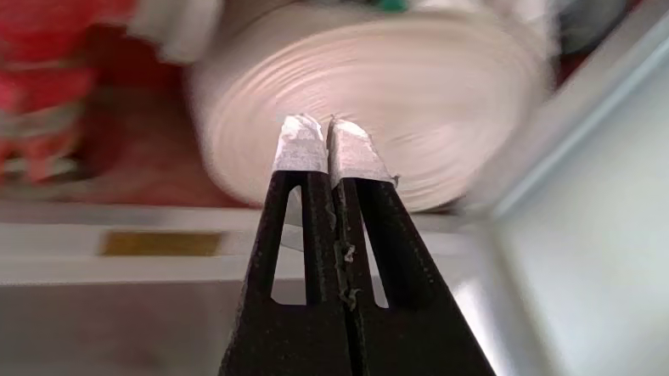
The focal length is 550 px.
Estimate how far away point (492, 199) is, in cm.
50.0
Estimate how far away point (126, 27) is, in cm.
34.8
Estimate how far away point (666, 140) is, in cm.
40.3
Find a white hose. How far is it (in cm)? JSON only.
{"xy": [429, 76], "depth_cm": 42.4}
